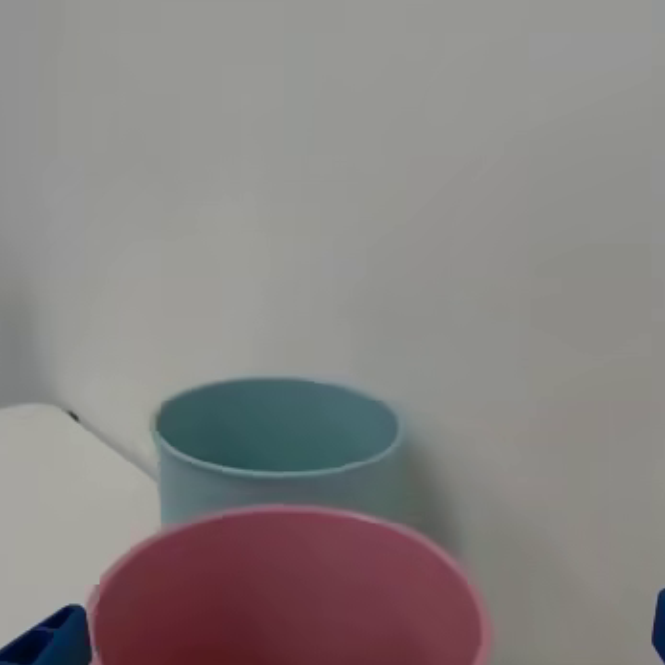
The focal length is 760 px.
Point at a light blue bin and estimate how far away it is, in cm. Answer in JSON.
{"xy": [227, 445], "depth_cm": 57.1}
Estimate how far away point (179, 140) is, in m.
0.68
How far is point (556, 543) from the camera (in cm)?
48.1
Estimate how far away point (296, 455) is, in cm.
58.8
